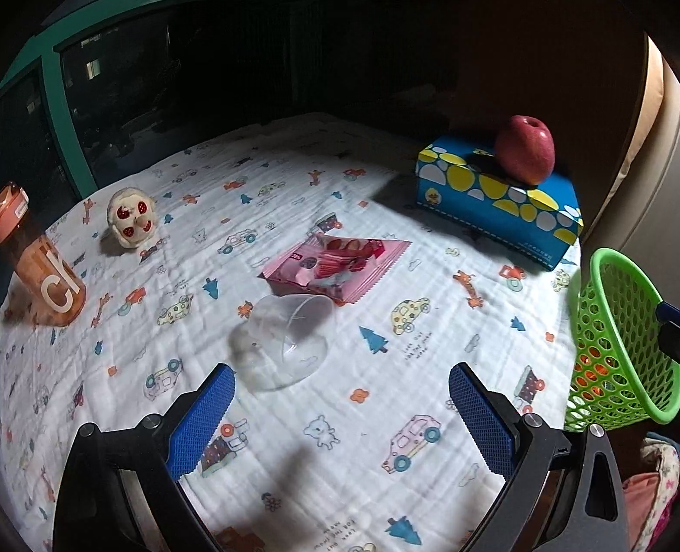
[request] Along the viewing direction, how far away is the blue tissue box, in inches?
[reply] around 10.3 in
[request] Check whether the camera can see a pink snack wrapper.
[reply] yes
